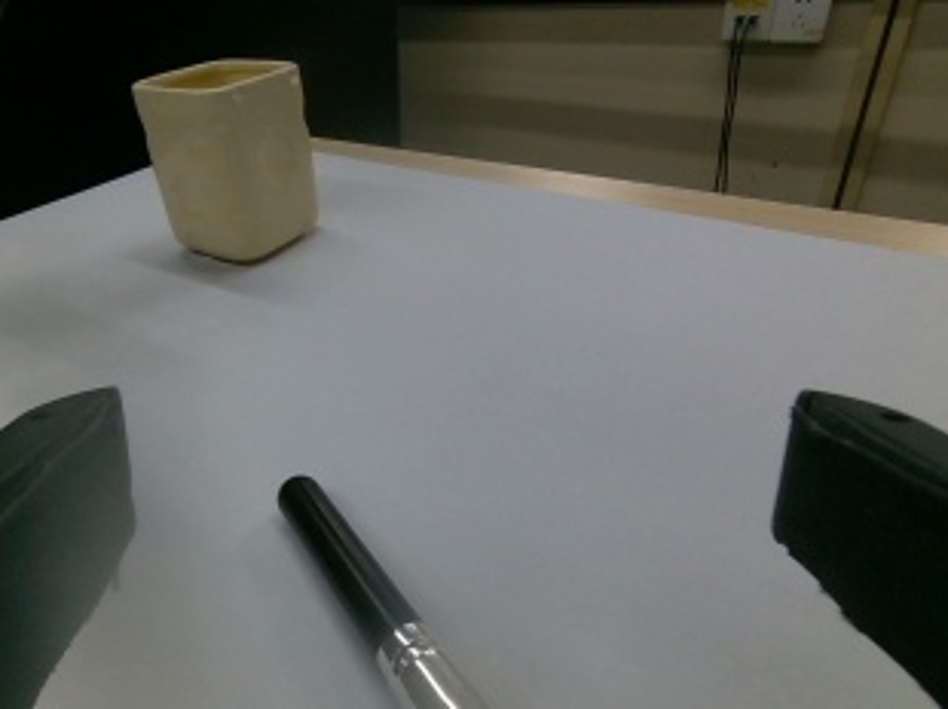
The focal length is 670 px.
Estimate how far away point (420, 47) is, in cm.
167.8
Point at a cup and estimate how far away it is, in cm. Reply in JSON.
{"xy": [230, 154], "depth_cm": 38.5}
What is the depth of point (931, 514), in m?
0.07
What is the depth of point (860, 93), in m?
1.20
